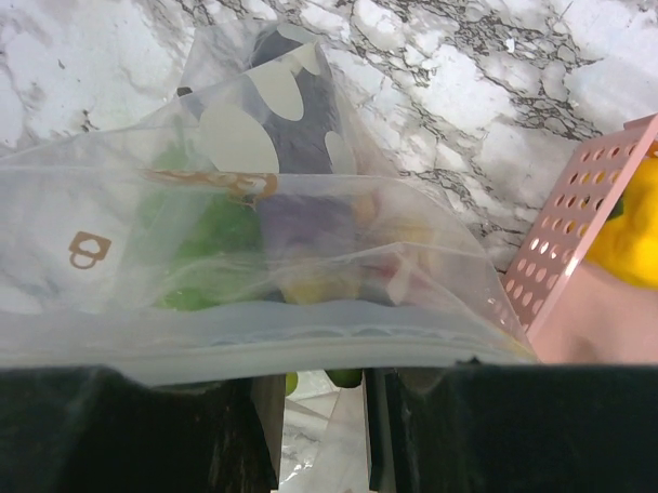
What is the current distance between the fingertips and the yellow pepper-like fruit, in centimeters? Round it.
17 cm.
